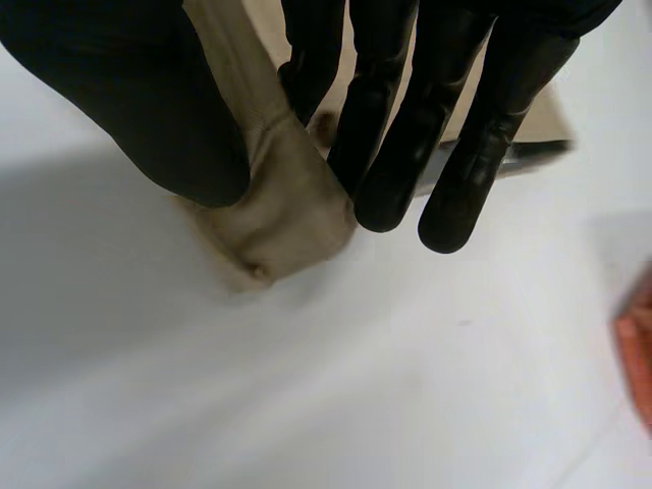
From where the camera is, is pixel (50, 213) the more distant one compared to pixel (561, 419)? no
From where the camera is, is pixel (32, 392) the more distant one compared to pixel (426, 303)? no
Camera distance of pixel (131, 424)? 148 mm
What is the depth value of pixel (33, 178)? 146 mm
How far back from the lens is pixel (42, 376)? 136 mm
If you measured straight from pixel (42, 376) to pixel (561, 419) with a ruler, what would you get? 314 mm
